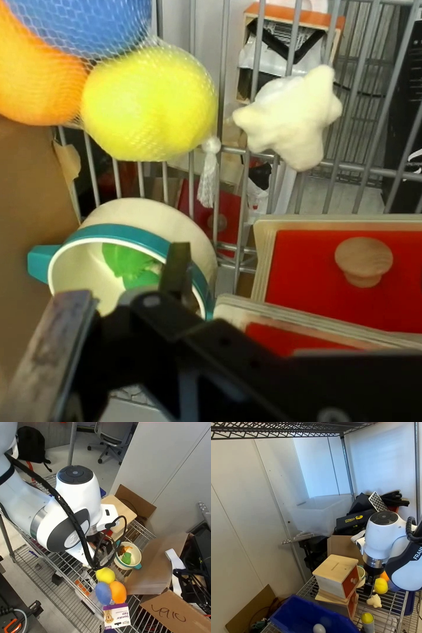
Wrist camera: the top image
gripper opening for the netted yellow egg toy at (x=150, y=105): 3.1 in
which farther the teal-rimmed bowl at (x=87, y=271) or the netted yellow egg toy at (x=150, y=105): the teal-rimmed bowl
